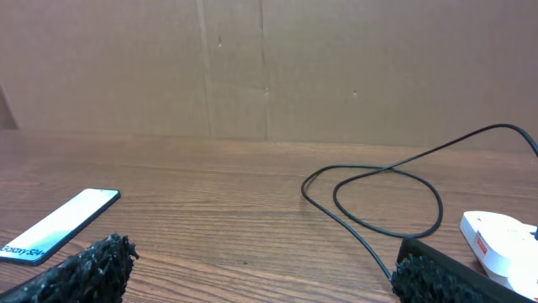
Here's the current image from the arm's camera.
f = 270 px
Relative to the gripper, how far over to the left or right is the socket seen at (505, 240)?
23.6 cm right.
Would a 30 cm advance of the TCP along its approach vector fall short of the socket seen at (505, 240)? Return a boolean.
False
